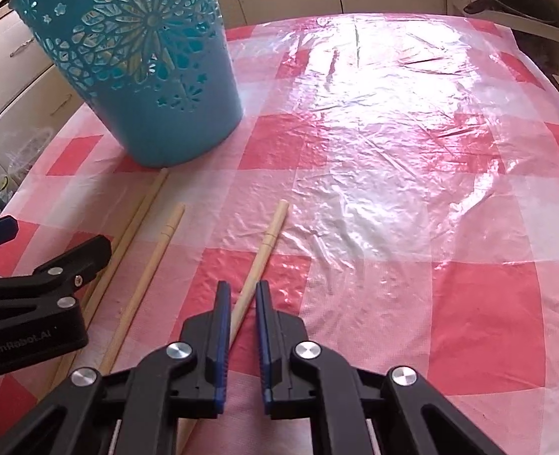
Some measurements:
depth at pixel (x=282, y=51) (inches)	11.1
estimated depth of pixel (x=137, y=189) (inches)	7.8
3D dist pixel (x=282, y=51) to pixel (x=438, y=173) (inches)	8.5
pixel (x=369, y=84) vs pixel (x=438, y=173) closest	pixel (x=438, y=173)
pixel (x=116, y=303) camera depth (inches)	5.7
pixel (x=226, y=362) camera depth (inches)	3.3
